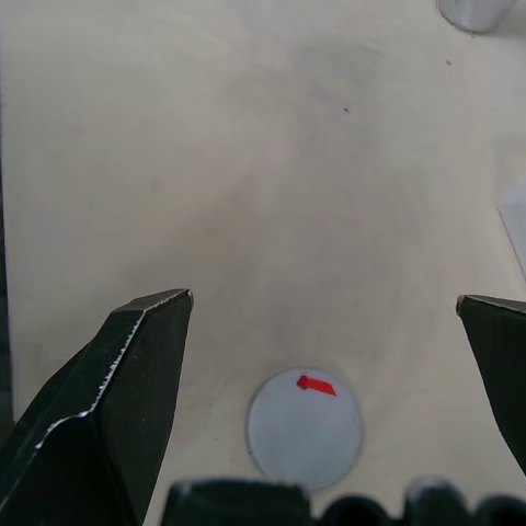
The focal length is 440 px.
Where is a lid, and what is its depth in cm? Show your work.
Location: (305, 427)
Opposite edges: (247, 410), (361, 443)
Size in the image = sqrt((361 - 247)^2 + (443 - 410)^2) = 119 px
Actual size: about 5.3 cm
Depth = focal length * actual size / size in the image = 440 * 5.3 / 119 = 19.6 cm
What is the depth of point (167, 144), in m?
0.235
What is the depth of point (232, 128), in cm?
24.7
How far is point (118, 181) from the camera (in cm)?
22.1
